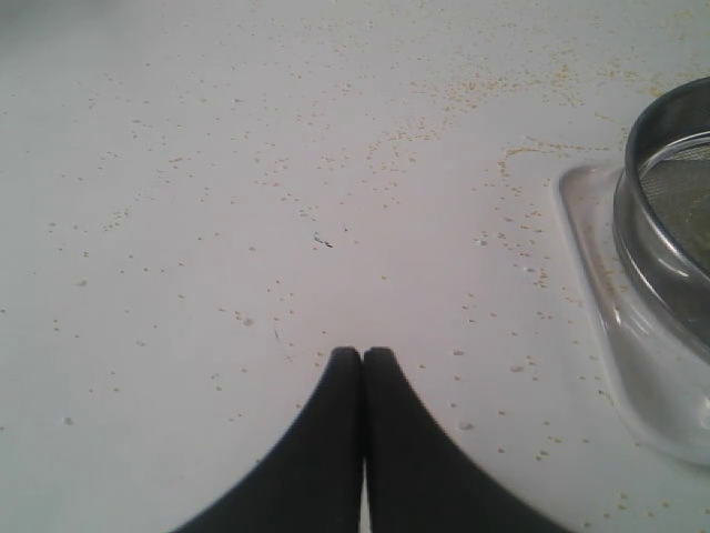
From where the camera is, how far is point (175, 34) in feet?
1.746

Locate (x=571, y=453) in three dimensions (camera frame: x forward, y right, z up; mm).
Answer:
(229, 91, -88)

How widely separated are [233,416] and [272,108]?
0.263 m

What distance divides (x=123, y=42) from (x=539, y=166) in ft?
1.322

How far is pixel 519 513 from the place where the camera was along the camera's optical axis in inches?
2.45

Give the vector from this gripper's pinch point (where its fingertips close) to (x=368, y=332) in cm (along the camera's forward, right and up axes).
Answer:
(15.6, 0.6, -1.4)

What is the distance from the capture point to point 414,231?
327mm

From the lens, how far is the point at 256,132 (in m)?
0.410

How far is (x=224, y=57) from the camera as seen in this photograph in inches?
19.56

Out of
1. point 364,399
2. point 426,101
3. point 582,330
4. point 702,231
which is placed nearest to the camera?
point 364,399

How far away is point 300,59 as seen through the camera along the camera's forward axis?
489 mm

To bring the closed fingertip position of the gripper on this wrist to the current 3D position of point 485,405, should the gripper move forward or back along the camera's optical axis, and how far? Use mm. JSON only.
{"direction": "forward", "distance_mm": 125}

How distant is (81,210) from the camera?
1.155 ft

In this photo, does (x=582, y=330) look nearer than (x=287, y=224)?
Yes

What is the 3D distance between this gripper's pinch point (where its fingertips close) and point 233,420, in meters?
0.144

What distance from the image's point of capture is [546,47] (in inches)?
19.04

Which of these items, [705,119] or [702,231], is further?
[705,119]

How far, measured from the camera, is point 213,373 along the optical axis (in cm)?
26.2

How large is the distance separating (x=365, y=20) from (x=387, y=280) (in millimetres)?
336

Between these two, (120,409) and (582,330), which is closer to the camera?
(120,409)

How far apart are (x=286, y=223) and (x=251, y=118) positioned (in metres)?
0.127

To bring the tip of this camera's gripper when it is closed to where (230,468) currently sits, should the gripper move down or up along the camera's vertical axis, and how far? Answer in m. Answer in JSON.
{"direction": "down", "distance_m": 0.062}

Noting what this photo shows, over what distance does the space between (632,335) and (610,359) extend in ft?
0.066

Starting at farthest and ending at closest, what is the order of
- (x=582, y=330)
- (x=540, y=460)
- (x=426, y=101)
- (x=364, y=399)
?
(x=426, y=101) → (x=582, y=330) → (x=540, y=460) → (x=364, y=399)

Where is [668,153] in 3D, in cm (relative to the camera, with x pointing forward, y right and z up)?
(33.8, 19.3, 5.4)

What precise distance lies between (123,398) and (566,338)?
0.212 m

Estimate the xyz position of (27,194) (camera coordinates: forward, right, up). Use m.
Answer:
(0.365, -0.216, 0.031)
